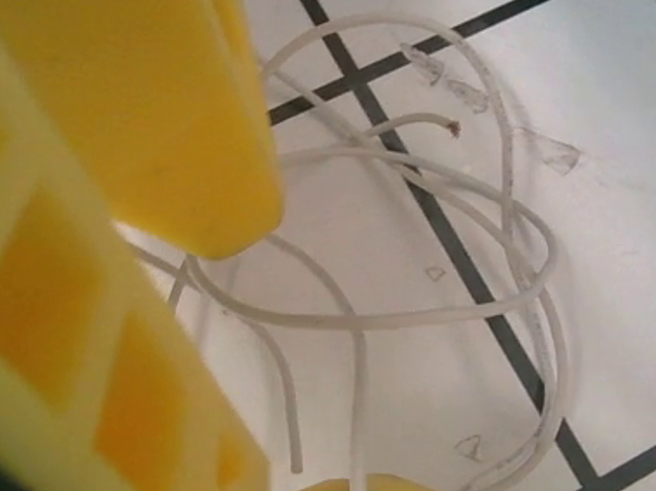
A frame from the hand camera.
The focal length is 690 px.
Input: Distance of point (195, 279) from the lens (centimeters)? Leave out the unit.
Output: 14.3
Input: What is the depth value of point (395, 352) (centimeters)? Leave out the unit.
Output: 13.7
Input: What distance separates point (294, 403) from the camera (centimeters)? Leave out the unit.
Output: 13.5
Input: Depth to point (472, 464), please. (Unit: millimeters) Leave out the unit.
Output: 130
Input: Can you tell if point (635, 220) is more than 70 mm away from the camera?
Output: Yes
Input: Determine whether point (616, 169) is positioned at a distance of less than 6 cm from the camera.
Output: No
